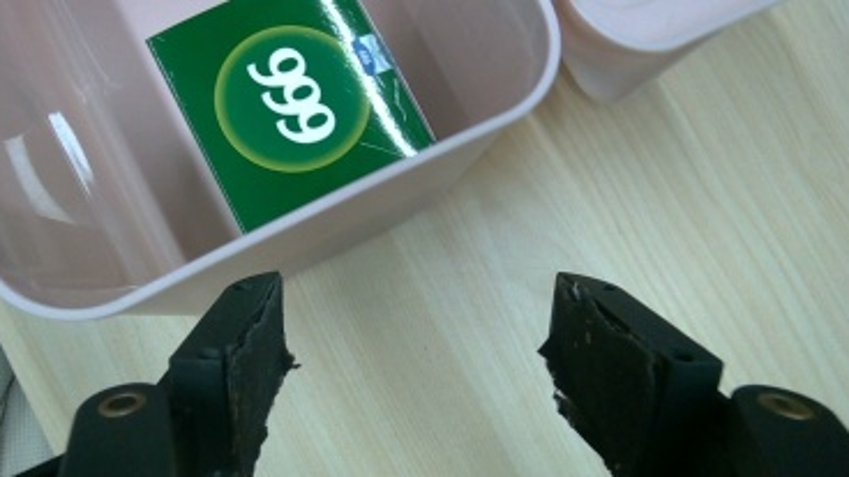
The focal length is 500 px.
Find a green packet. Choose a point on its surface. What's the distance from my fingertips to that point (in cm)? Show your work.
Where the fingertips would meet: at (412, 314), depth ≈ 11.2 cm
Green packet: at (282, 77), depth ≈ 17.5 cm
Forward = object depth - fingertip depth = 17.5 - 11.2 = 6.3 cm
Right of the fingertips ≈ -4.0 cm
Down from the fingertips ≈ -7.9 cm
Distance = sqrt(forward^2 + right^2 + down^2) = sqrt(6.3^2 + (-4.0)^2 + (-7.9)^2) = 10.9 cm
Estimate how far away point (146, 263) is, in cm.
23.5
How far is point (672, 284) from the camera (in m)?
0.262
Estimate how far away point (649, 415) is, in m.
0.070
